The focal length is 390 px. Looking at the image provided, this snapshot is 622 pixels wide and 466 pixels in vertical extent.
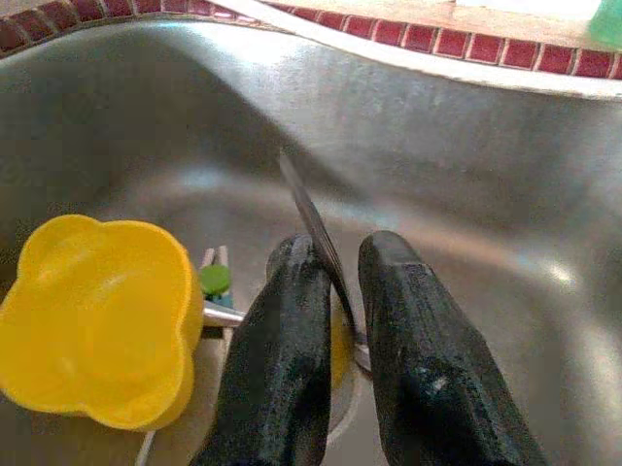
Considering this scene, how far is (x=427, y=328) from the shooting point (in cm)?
6.2

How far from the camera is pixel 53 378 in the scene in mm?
204

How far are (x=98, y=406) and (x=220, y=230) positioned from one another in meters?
0.157

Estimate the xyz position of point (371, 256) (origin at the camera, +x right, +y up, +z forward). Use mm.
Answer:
(14, -6, 84)

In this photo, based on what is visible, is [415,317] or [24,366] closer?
[415,317]

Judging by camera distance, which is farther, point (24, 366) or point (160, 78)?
point (160, 78)

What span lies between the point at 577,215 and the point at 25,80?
348mm

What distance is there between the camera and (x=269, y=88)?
273 millimetres

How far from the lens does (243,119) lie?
297 millimetres

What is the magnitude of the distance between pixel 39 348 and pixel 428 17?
0.313 meters

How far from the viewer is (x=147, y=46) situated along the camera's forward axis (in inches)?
10.64

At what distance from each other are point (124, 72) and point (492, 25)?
9.99 inches

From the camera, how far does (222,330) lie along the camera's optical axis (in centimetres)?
26.3

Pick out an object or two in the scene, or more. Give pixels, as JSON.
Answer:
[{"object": "metal utensil", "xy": [311, 224]}]

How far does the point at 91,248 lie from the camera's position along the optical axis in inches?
9.38

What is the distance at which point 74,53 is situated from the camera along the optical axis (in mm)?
251

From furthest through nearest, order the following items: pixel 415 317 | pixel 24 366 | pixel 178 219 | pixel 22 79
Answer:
1. pixel 178 219
2. pixel 22 79
3. pixel 24 366
4. pixel 415 317

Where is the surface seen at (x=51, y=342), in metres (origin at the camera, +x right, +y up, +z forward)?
(-0.144, -0.064, 0.216)
